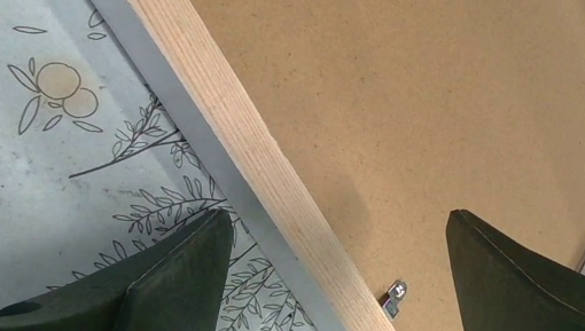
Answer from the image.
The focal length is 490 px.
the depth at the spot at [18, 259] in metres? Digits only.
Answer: 0.129
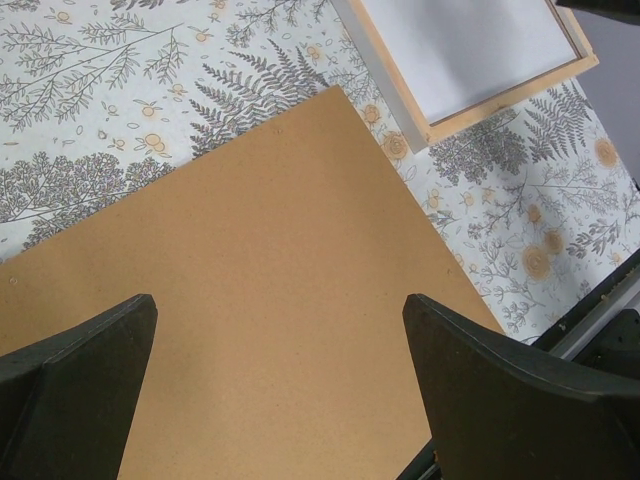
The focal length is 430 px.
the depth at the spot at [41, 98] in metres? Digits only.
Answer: 0.300
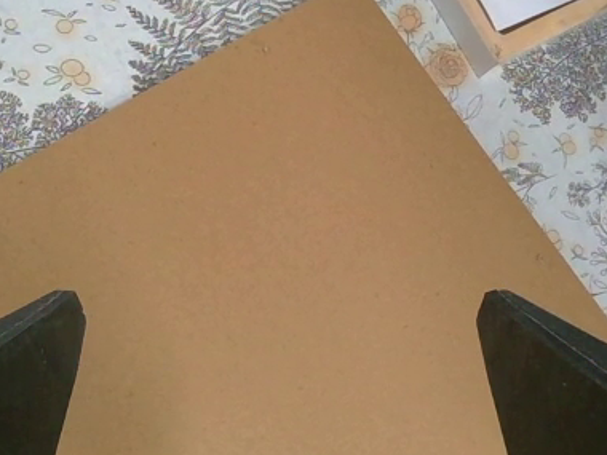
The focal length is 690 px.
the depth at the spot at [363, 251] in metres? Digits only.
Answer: 0.385
